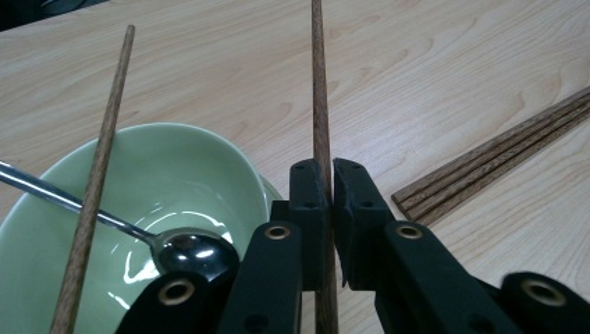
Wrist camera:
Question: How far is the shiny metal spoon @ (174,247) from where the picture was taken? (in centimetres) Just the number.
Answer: 15.9

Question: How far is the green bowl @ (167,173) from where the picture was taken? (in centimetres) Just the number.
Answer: 17.9

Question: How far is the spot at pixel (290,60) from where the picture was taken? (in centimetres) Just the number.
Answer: 28.7

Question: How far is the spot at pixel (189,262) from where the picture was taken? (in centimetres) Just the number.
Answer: 15.9

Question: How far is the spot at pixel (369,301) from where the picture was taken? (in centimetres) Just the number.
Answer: 18.2

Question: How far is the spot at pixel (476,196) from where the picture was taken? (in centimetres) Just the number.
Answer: 21.6

